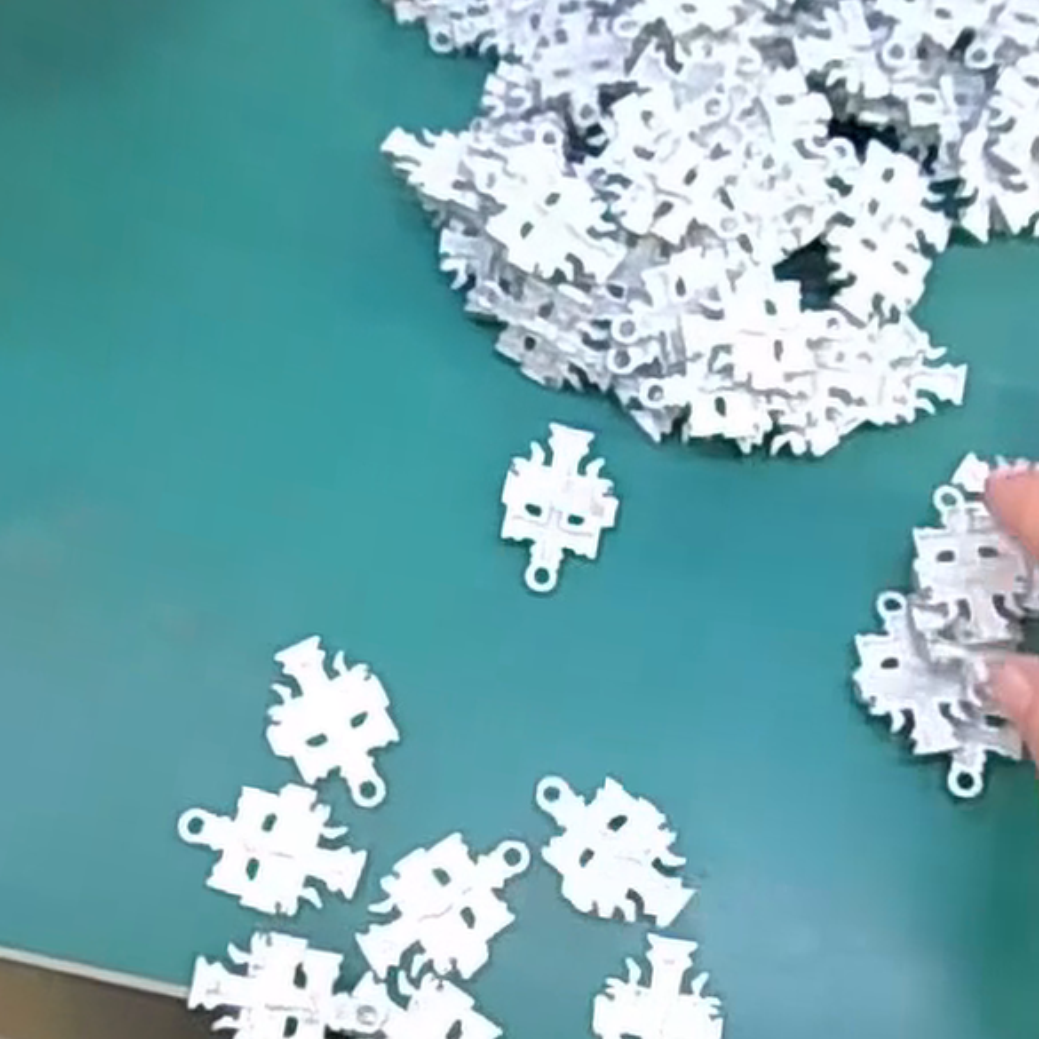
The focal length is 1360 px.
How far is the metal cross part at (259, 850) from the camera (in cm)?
28.2
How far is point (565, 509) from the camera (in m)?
0.307
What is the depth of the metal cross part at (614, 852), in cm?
28.4
